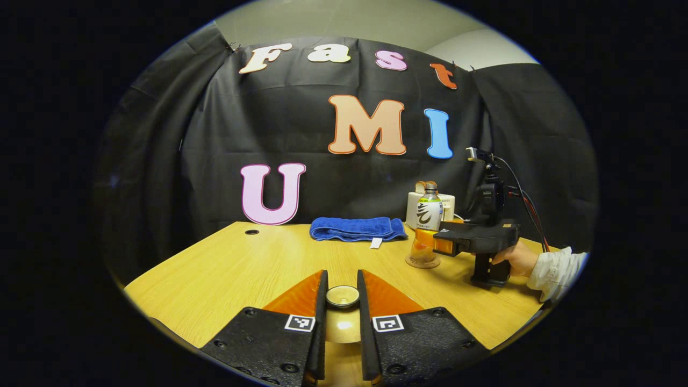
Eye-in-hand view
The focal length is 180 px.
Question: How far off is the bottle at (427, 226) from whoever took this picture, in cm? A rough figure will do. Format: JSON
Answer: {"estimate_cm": 35}

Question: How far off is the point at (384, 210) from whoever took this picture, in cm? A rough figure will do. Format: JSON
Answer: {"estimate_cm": 82}

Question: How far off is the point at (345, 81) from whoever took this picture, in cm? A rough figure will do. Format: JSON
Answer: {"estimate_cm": 69}

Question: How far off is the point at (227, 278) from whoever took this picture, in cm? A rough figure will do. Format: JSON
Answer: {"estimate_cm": 25}

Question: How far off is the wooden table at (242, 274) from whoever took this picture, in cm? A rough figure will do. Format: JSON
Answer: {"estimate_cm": 28}

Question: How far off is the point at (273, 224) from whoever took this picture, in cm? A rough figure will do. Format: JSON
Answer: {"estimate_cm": 71}

